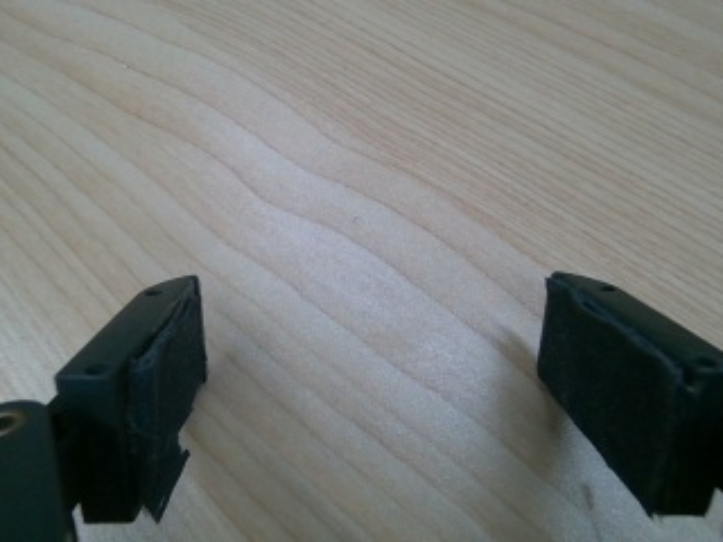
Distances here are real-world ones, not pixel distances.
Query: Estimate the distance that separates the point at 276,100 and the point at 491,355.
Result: About 9.4cm.
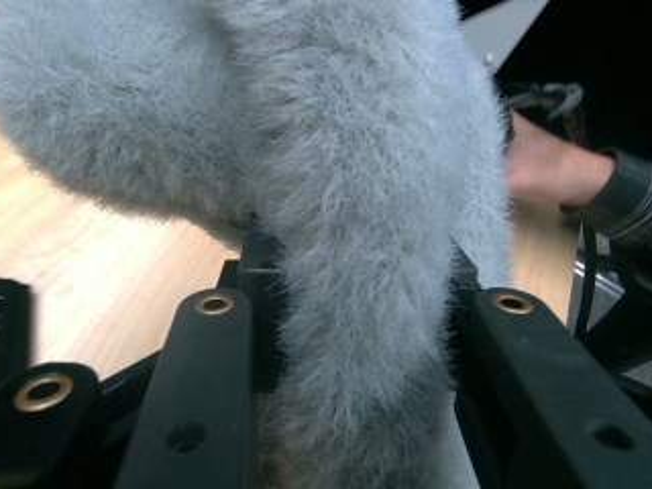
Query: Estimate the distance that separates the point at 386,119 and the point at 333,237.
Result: About 2.2cm.
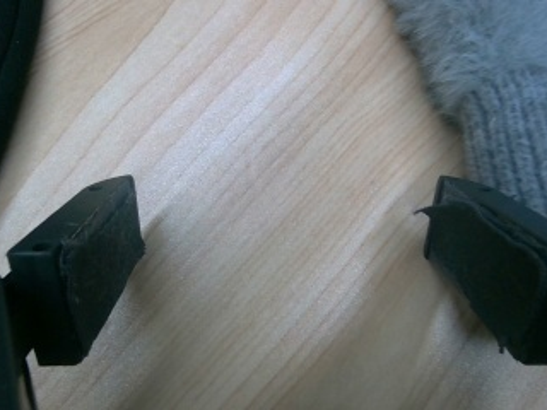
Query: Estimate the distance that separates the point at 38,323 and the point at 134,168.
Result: About 5.7cm.
